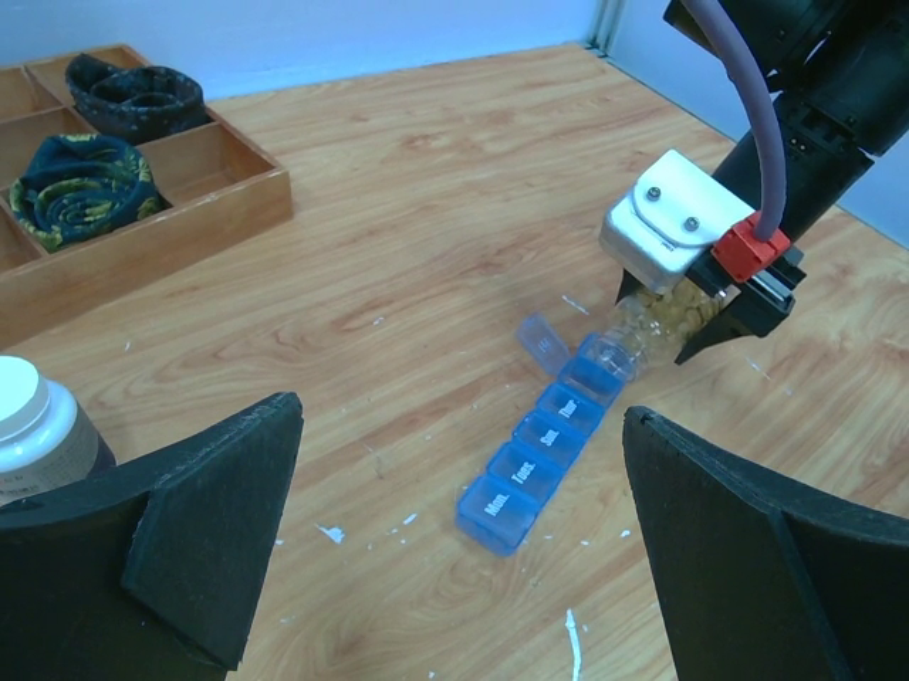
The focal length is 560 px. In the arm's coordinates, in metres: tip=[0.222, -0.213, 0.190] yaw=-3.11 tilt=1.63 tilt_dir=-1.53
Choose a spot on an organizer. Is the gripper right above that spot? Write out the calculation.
Organizer: pixel (503, 502)
Going straight down, the gripper lands at: (417, 622)
Offset right in the picture ≈ 0.040 m
Offset up in the picture ≈ 0.054 m
Picture right, in the arm's axes = (cos(yaw), sin(yaw)) = (cos(-3.11), sin(-3.11)) = (-1.000, -0.032)
Picture up, in the arm's axes = (-sin(yaw), cos(yaw)) = (0.032, -1.000)
Move = offset right × picture right + offset up × picture up = 0.040 × (-1.000, -0.032) + 0.054 × (0.032, -1.000) = (-0.038, -0.055) m
New position = tip + move = (0.222, -0.213) + (-0.038, -0.055) = (0.184, -0.268) m
Length of the move = √((-0.038)² + (-0.055)²) = 0.067 m
Lined up (within 0.02 m)? 0.067 ≥ 0.02, so no
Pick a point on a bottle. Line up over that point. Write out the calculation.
Bottle: pixel (51, 447)
Going straight down, the gripper lands at: (417, 622)
Offset right in the picture ≈ -0.172 m
Offset up in the picture ≈ 0.042 m
Picture right, in the arm's axes = (cos(yaw), sin(yaw)) = (cos(-3.11), sin(-3.11)) = (-1.000, -0.032)
Picture up, in the arm's axes = (-sin(yaw), cos(yaw)) = (0.032, -1.000)
Move = offset right × picture right + offset up × picture up = -0.172 × (-1.000, -0.032) + 0.042 × (0.032, -1.000) = (0.173, -0.036) m
New position = tip + move = (0.222, -0.213) + (0.173, -0.036) = (0.395, -0.249) m
Length of the move = √(0.173² + (-0.036)²) = 0.177 m
Already lined up (within 0.02 m)? 0.177 ≥ 0.02, so no
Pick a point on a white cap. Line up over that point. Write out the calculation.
White cap: pixel (23, 386)
Going straight down, the gripper lands at: (417, 622)
Offset right in the picture ≈ -0.181 m
Offset up in the picture ≈ 0.057 m
Picture right, in the arm's axes = (cos(yaw), sin(yaw)) = (cos(-3.11), sin(-3.11)) = (-1.000, -0.032)
Picture up, in the arm's axes = (-sin(yaw), cos(yaw)) = (0.032, -1.000)
Move = offset right × picture right + offset up × picture up = -0.181 × (-1.000, -0.032) + 0.057 × (0.032, -1.000) = (0.183, -0.051) m
New position = tip + move = (0.222, -0.213) + (0.183, -0.051) = (0.405, -0.264) m
Length of the move = √(0.183² + (-0.051)²) = 0.190 m
Already lined up (within 0.02 m)? 0.190 ≥ 0.02, so no
